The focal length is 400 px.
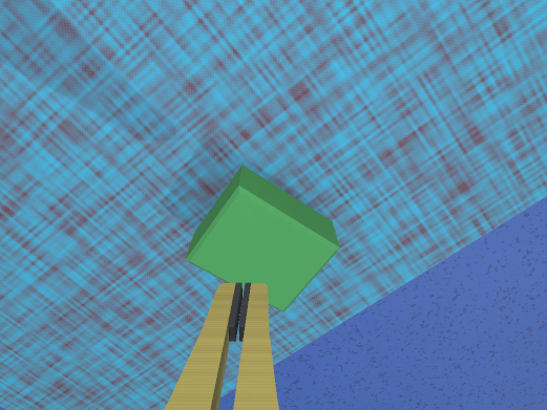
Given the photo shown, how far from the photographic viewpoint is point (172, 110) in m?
0.13

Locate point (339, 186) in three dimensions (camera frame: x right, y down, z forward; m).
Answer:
(0.023, -0.007, 0.138)

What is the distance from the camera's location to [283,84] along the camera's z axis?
4.81 inches

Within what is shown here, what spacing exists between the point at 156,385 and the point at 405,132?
0.15 m

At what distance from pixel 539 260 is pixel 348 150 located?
0.09 meters

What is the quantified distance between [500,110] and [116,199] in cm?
13.1

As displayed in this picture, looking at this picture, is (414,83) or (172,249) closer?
(414,83)

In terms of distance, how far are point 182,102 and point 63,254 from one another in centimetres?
7.2

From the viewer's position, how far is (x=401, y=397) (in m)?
0.19

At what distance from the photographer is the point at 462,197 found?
140 mm

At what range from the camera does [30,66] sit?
119mm

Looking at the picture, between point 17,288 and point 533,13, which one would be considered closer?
point 533,13

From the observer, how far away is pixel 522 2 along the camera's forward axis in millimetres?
112

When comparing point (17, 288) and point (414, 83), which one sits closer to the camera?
point (414, 83)

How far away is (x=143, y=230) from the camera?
144 millimetres

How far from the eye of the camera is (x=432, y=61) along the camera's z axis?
0.12 m

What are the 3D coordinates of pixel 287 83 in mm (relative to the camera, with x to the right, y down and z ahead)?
(4, -38, 122)
